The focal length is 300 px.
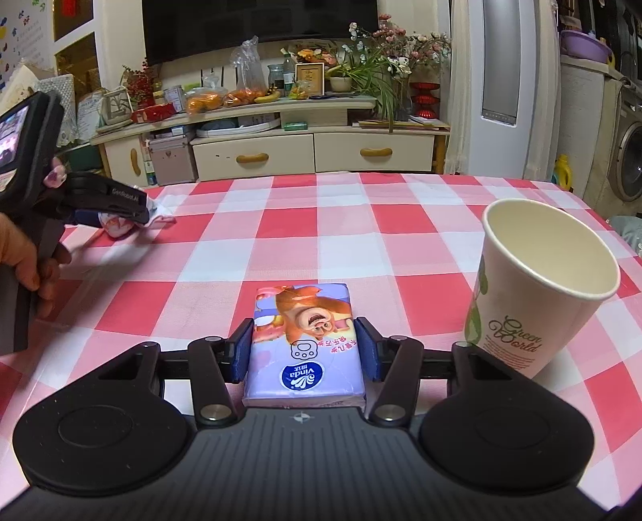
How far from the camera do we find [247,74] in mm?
1078

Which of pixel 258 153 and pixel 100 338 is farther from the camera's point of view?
pixel 258 153

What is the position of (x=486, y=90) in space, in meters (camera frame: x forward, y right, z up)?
(0.919, 0.735, 0.660)

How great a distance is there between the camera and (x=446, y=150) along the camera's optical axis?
3.772 ft

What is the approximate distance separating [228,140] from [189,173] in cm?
24.6

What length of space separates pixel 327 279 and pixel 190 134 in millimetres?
1228

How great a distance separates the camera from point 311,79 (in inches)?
44.15

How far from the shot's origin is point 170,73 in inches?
48.36

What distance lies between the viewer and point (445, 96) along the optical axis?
3.928 ft

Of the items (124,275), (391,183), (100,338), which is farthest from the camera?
(391,183)

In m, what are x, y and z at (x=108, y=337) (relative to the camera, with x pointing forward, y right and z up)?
(0.165, -0.135, -0.058)

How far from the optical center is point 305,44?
116.4 centimetres

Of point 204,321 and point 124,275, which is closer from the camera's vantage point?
point 204,321

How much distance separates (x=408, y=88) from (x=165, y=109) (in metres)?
1.093

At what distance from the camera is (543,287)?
0.248ft

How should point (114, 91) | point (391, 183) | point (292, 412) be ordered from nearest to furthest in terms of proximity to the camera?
point (292, 412) < point (391, 183) < point (114, 91)

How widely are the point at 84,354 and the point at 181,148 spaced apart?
1210 millimetres

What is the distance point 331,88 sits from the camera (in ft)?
3.802

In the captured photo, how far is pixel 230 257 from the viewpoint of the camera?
9.19 inches

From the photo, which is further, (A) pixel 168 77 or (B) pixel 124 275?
(A) pixel 168 77

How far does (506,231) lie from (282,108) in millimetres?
1147

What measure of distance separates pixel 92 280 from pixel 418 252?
0.281m

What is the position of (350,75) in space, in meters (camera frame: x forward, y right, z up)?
(1.152, 0.196, 0.786)
